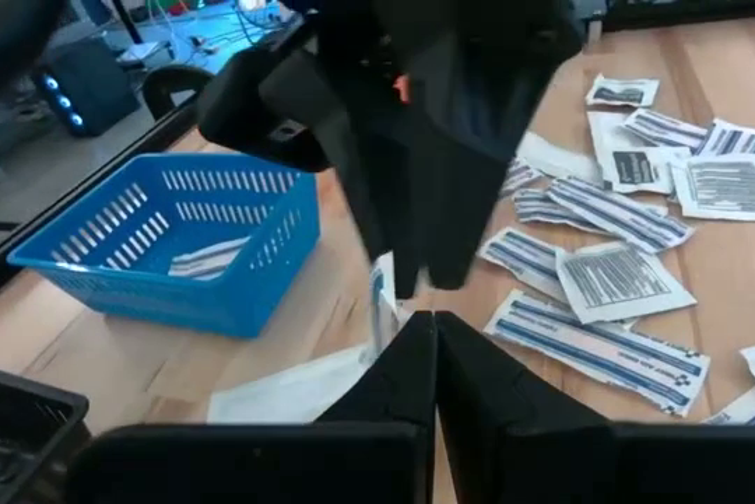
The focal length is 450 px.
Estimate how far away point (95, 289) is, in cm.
25.2
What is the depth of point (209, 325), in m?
0.248
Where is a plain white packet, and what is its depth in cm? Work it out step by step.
Location: (620, 286)
Edge pixels: (563, 288), (670, 273)
Size in the image = sqrt((670 - 563)^2 + (288 - 273)^2) = 108 px
Actual size ≈ 5.3 cm
Depth = focal length * actual size / size in the image = 450 * 5.3 / 108 = 22.1 cm
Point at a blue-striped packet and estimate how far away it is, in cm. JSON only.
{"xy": [645, 364], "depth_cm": 19.4}
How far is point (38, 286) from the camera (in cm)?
32.9
